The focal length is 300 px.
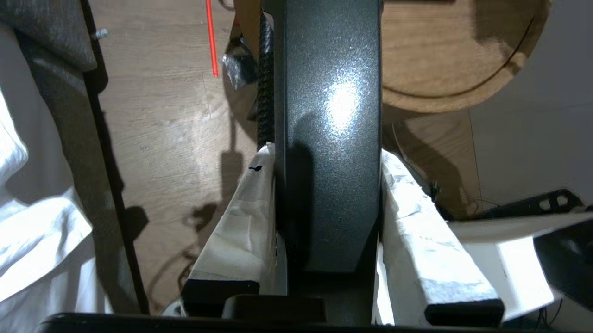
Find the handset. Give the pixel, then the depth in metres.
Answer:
[331, 116], 0.089 metres

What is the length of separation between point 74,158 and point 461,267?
2.017ft

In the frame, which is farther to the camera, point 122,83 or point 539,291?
point 122,83

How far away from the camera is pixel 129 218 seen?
780 millimetres

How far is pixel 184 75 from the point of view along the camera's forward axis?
822 mm

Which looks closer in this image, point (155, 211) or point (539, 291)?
point (539, 291)

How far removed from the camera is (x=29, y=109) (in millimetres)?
401

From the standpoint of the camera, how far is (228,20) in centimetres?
86.0

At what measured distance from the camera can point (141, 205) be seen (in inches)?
31.08

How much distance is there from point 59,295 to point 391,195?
1.532ft

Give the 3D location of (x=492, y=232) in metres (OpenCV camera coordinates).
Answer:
(0.206, 0.065, 0.314)

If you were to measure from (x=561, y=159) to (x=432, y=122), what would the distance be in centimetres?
37.0

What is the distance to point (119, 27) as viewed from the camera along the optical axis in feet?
2.56

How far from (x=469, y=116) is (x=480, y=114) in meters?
0.06

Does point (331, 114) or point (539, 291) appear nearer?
point (331, 114)

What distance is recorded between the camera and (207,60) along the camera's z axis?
84.1 centimetres

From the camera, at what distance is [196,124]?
32.65 inches

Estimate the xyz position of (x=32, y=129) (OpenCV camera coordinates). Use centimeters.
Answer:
(-35.0, -5.5, 39.8)
